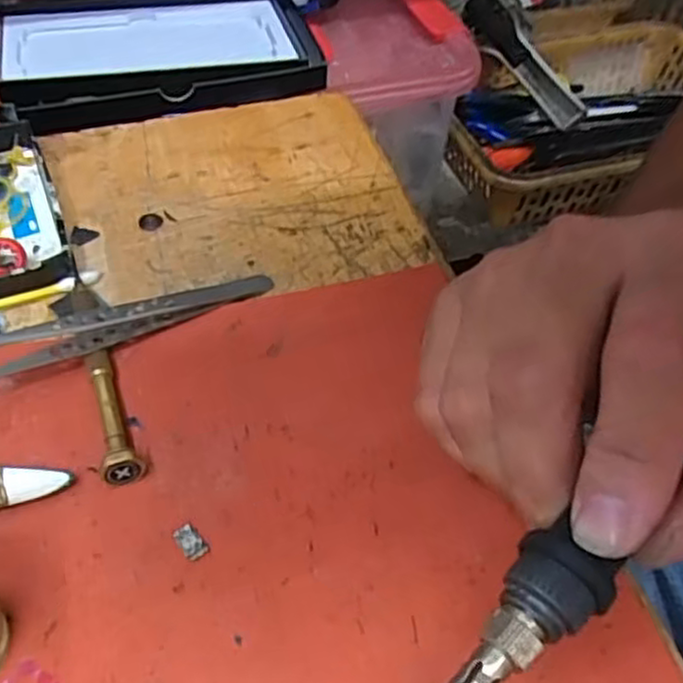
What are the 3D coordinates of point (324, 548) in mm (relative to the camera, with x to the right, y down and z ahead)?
(-6, 63, 222)

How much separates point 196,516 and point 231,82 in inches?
10.69

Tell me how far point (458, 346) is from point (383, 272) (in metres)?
0.100

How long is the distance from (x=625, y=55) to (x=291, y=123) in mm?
454

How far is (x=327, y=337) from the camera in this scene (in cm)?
27.6

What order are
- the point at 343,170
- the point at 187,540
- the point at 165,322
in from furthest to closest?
the point at 343,170 > the point at 165,322 > the point at 187,540

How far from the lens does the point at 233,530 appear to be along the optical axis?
223mm

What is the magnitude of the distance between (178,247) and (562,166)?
33.8 cm

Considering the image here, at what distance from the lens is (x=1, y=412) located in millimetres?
243

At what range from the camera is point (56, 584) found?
0.678 ft

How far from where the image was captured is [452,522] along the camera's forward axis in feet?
0.755

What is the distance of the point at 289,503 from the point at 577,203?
0.447 meters

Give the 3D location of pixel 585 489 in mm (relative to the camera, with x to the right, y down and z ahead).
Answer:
(55, 35, 179)

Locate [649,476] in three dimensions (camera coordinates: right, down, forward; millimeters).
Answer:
(67, 30, 172)

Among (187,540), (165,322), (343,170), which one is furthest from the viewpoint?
(343,170)

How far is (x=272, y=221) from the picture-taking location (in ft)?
1.074

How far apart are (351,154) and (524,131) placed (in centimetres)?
30.7

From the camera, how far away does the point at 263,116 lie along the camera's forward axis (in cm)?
38.0

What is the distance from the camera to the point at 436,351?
228mm

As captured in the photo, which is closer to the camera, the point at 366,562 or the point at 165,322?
the point at 366,562

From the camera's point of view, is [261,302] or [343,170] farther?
[343,170]

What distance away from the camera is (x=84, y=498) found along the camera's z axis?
0.742 feet
